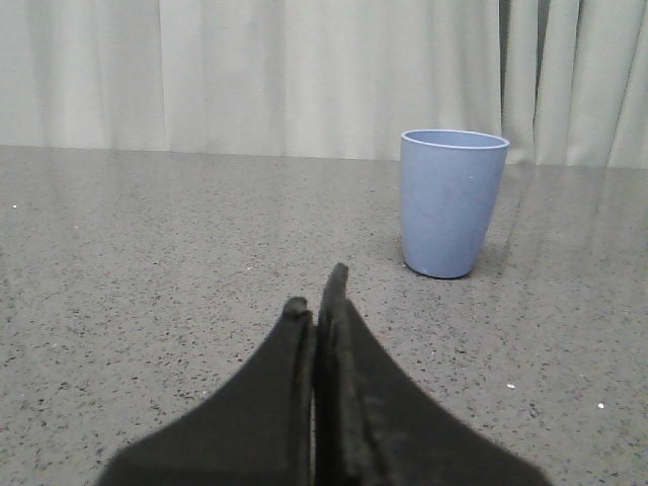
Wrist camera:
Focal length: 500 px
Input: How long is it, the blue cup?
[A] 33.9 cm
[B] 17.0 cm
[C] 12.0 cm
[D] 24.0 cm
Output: C
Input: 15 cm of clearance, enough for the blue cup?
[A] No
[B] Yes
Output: B
